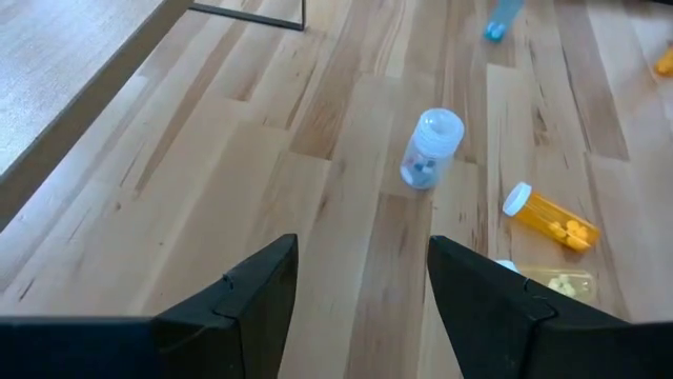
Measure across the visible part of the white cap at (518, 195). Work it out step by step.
Physical size ≈ 2.6 cm
Edges: (506, 214), (526, 184)
Size in the image = √((526 - 506)² + (214 - 184)²) = 36 px
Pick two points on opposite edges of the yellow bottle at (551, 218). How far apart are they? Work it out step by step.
Physical size ≈ 2.3 cm
Edges: (544, 233), (558, 206)
Size in the image = √((558 - 544)² + (233 - 206)²) = 30 px
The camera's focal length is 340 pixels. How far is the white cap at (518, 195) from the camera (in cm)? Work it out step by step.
Depth = focal length × physical size / size in the image = 340 × 2.6 / 36 = 24.6 cm
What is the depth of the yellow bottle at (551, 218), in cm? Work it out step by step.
Depth = focal length × physical size / size in the image = 340 × 2.3 / 30 = 26.1 cm
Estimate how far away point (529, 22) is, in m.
0.412
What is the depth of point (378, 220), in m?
0.261
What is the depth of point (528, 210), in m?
0.252
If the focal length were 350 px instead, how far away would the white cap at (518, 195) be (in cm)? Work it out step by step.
Depth = focal length × physical size / size in the image = 350 × 2.6 / 36 = 25.3 cm
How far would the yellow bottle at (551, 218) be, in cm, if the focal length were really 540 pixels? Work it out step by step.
Depth = focal length × physical size / size in the image = 540 × 2.3 / 30 = 41.4 cm
